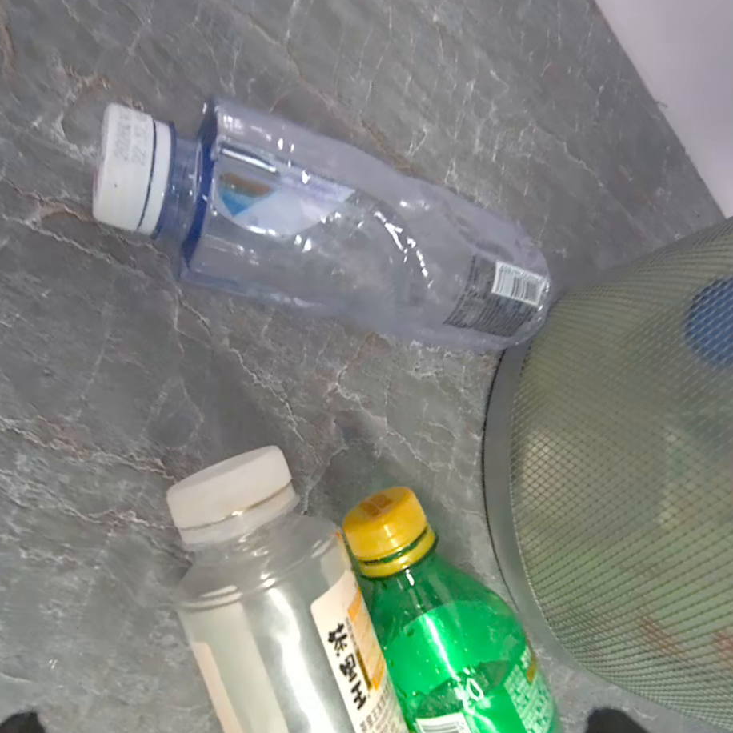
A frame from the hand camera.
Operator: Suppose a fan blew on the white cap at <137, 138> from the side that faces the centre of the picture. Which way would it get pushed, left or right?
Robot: Left.
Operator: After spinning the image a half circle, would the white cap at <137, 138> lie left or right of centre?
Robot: Right.
